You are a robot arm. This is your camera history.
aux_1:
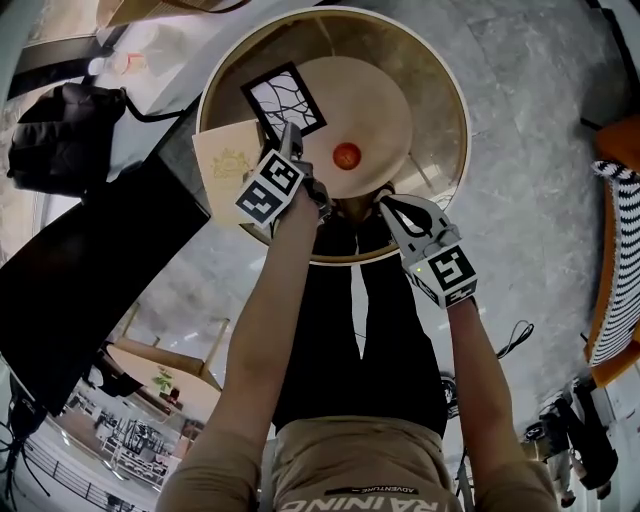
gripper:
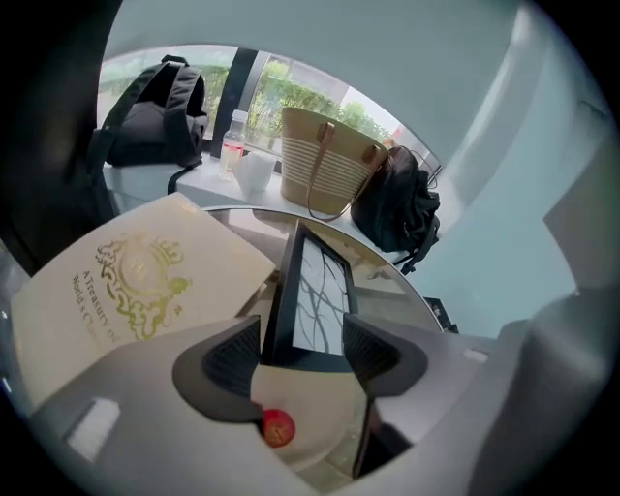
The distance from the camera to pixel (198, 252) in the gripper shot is 9.6 cm.
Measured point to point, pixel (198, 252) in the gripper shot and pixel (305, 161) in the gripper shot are 35.2 cm apart.
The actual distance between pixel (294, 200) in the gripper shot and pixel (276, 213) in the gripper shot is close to 19.6 cm.
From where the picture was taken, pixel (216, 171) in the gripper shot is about 38.4 cm away.
